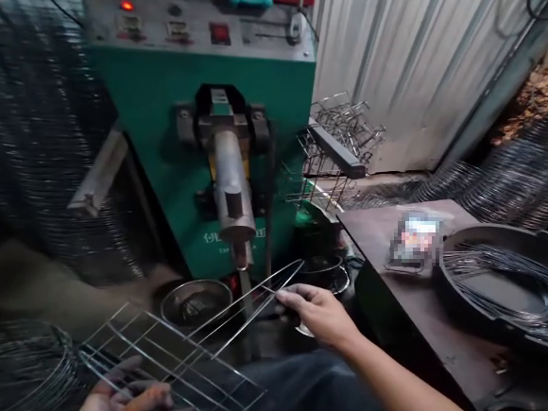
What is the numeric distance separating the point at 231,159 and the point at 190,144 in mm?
163

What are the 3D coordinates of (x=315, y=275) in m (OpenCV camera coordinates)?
(0.155, 0.341, 1.073)

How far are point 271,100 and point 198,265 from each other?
28.50 inches

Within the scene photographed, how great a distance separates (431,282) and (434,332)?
0.465ft

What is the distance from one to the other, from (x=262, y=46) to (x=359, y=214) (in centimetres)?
56.2

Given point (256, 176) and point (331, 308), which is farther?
point (256, 176)

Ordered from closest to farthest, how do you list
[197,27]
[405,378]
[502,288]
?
[405,378]
[197,27]
[502,288]

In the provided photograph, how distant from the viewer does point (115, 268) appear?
1.16 metres

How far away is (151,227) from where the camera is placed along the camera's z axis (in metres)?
1.10

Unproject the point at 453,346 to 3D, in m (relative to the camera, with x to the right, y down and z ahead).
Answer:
(0.345, 0.361, 0.515)

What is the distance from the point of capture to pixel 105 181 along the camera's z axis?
529mm

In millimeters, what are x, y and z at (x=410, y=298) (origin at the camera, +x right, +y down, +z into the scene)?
(296, 268, 601)

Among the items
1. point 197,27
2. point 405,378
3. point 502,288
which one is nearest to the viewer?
point 405,378

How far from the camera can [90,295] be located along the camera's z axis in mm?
1227

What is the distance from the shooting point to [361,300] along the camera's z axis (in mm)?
1004

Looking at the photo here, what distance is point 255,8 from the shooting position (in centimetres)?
53.4

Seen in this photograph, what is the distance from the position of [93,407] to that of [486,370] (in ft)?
1.93

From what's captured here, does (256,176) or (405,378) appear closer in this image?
(405,378)

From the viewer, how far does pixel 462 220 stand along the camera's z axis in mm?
835

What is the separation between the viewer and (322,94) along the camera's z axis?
1.24 metres

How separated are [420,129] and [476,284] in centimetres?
107.4

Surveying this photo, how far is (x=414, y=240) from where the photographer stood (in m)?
0.66
